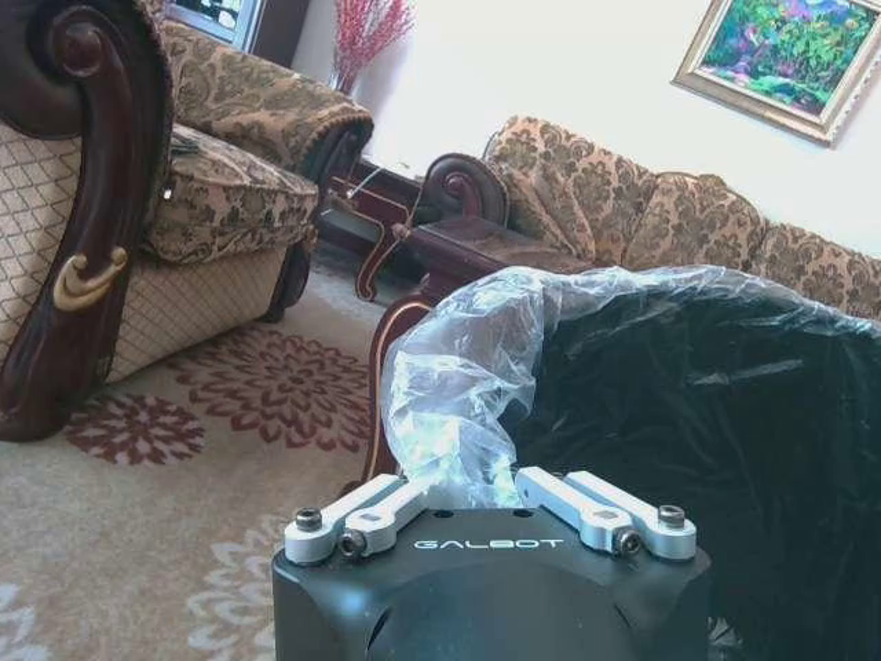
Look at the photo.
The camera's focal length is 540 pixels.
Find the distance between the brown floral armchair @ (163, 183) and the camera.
820 mm
